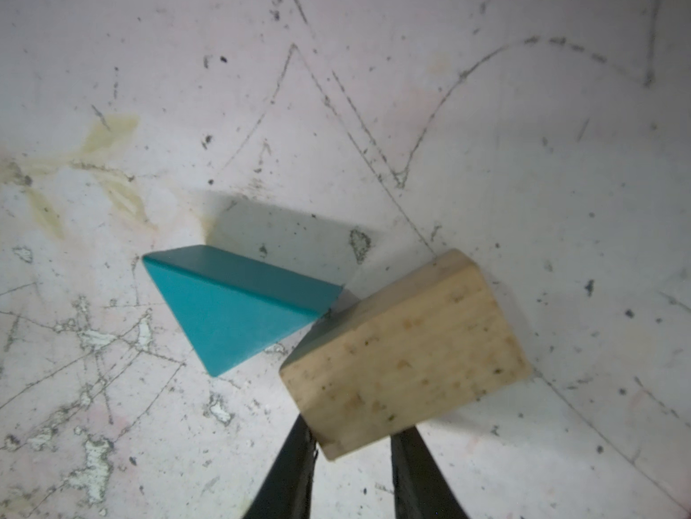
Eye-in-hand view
<question>Is it point (199, 405) or the triangle at (240, 313) that's farther from the camera?</question>
<answer>Point (199, 405).</answer>
<question>How far is it from the triangle at (240, 313) over to the plain-wood brick at (406, 356)?</question>
<answer>Approx. 4.6 centimetres.</answer>
<question>What's the depth to the plain-wood brick at (406, 356)?</question>
<answer>Approx. 7.6 centimetres.</answer>
<question>Please estimate how far point (541, 304) lies from point (388, 140).</question>
<answer>Approx. 7.0 centimetres.</answer>
